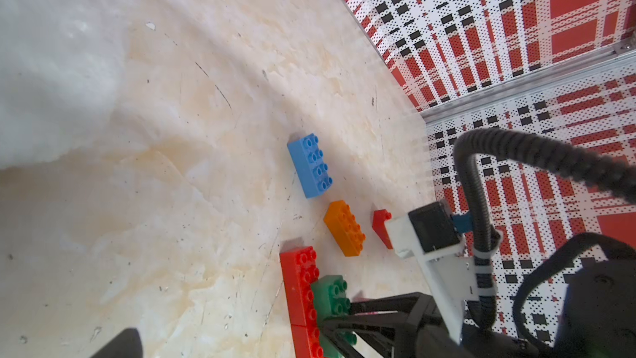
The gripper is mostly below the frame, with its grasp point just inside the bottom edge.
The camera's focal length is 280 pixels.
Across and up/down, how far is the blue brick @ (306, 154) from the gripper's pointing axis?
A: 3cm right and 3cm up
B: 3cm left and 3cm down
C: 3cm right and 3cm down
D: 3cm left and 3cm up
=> C
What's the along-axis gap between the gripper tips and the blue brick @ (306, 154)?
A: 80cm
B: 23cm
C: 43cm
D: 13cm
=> B
